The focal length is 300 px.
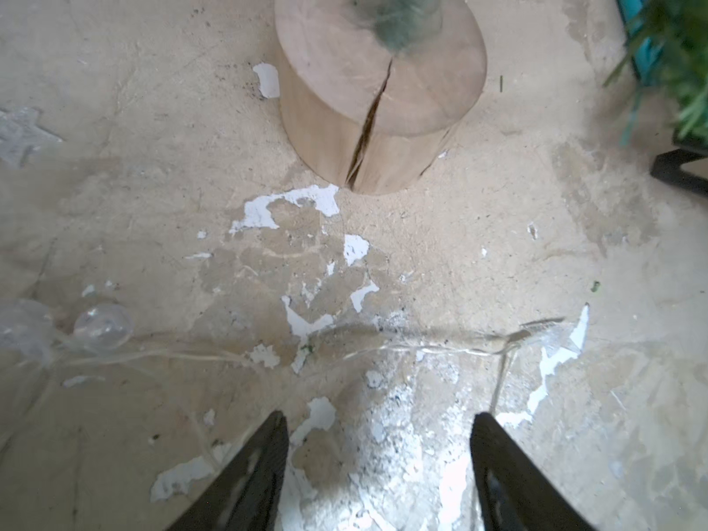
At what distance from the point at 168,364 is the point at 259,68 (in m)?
0.145

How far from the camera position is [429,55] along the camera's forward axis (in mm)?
121

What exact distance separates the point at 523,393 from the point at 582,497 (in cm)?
5.6

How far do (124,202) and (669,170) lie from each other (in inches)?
13.25

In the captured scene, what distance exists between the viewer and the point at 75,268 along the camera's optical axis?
13.2cm

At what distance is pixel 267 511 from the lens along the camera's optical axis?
85mm

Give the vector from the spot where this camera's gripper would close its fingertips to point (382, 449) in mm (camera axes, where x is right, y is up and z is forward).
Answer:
(5, -29, 39)

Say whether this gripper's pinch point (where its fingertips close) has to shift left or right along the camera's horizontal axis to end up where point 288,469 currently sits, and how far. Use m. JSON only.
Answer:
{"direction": "left", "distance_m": 0.035}

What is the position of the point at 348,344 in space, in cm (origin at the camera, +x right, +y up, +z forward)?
(-0.2, -3.5, 14.2)

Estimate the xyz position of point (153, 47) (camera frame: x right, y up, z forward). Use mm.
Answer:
(-101, 104, 159)

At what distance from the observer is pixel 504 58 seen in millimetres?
200

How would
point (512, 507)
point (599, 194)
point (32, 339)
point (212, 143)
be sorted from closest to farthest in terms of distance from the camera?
point (512, 507)
point (32, 339)
point (212, 143)
point (599, 194)

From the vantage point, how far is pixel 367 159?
0.423ft

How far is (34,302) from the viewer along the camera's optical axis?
0.419 ft

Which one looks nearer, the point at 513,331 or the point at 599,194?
the point at 513,331

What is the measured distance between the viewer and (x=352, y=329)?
0.473 feet

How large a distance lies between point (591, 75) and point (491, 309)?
20.1 cm

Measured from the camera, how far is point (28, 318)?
126 mm

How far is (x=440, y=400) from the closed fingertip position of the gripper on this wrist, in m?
0.060

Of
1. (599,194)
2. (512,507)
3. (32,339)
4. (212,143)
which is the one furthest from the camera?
(599,194)

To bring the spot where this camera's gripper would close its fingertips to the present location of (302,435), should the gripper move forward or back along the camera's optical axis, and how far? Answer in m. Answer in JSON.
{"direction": "forward", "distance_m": 0.036}

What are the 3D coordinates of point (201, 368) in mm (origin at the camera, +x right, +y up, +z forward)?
(-63, -40, 131)

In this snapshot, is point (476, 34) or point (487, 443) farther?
point (476, 34)

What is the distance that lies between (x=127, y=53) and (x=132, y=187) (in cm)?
6.8

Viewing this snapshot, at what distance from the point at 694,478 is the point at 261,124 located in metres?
0.307

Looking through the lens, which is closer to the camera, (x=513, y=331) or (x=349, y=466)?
(x=349, y=466)

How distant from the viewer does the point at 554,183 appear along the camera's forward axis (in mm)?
184
